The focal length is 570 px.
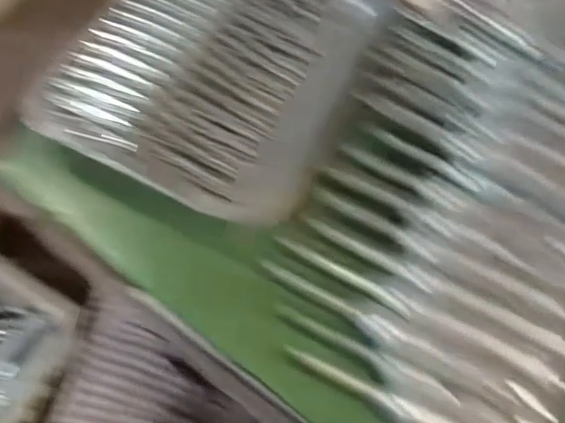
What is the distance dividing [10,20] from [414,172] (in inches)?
14.02

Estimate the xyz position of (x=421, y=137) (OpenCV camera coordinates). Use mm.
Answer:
(90, -51, 397)

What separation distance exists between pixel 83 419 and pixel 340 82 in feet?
1.102

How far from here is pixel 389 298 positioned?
345mm

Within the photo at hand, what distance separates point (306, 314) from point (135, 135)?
0.161 metres

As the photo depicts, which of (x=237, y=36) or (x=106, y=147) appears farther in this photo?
(x=237, y=36)

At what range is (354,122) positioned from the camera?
404 millimetres

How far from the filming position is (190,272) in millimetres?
420

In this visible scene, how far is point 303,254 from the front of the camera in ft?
1.181

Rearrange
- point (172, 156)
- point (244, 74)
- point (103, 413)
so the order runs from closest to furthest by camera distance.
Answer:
point (172, 156)
point (244, 74)
point (103, 413)

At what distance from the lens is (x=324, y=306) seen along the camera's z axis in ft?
1.150

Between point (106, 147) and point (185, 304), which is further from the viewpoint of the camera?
point (185, 304)

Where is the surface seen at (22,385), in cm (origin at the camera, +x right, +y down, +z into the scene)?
(-29.1, 19.4, 63.4)

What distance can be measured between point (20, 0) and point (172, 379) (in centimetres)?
34.3

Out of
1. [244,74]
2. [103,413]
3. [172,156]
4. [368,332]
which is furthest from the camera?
[103,413]

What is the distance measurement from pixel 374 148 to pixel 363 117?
0.076 feet

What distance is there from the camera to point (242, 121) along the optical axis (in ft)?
1.349

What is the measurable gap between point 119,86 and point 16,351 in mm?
415

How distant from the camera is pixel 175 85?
40.7 centimetres

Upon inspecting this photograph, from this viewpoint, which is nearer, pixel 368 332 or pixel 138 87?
pixel 368 332

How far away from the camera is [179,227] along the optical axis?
1.361 feet

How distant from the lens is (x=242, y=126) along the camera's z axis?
0.409m

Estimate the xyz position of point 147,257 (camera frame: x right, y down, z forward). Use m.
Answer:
(-0.100, 0.034, 0.419)
